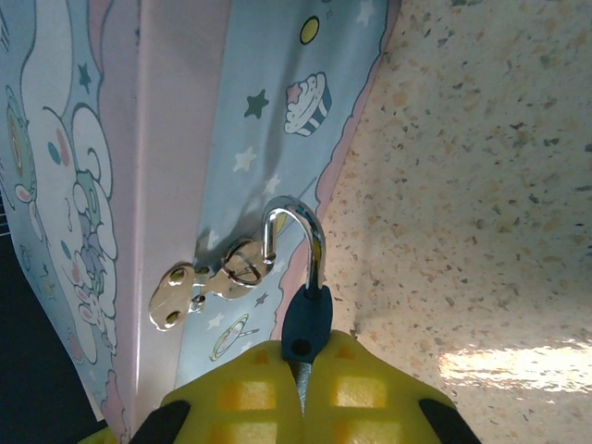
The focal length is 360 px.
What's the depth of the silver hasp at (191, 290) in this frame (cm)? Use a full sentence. The silver hasp at (191, 290) sits 9.1 centimetres from the camera.
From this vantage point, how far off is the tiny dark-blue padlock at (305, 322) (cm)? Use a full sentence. The distance from the camera to the tiny dark-blue padlock at (305, 322) is 8.7 centimetres.
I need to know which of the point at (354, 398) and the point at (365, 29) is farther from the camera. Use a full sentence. Comparing the point at (354, 398) with the point at (365, 29), the object at greater depth is the point at (365, 29).
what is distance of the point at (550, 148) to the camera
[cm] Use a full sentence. In this image, the depth of the point at (550, 148) is roughly 8.4 centimetres.
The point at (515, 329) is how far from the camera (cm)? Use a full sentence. The point at (515, 329) has a depth from the camera of 10.1 centimetres.
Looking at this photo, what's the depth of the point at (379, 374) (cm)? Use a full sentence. In this image, the depth of the point at (379, 374) is roughly 7.2 centimetres.
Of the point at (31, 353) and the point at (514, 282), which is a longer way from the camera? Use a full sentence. For the point at (31, 353) versus the point at (514, 282), the deeper object is the point at (31, 353).
